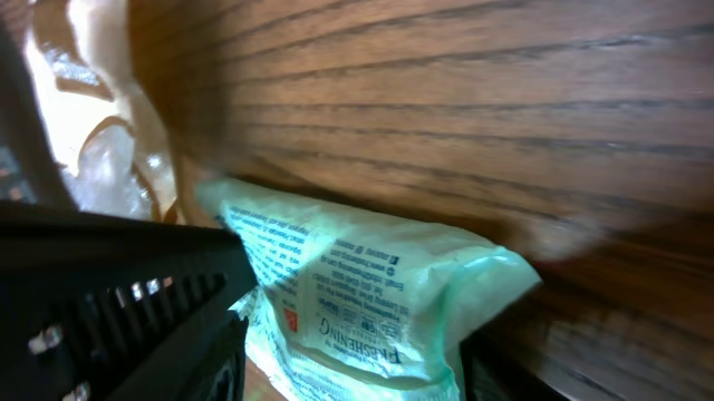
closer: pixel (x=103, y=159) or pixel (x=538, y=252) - pixel (x=538, y=252)
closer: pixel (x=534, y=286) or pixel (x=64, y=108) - pixel (x=534, y=286)
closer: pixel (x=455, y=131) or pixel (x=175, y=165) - pixel (x=455, y=131)
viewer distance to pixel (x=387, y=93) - 79 mm
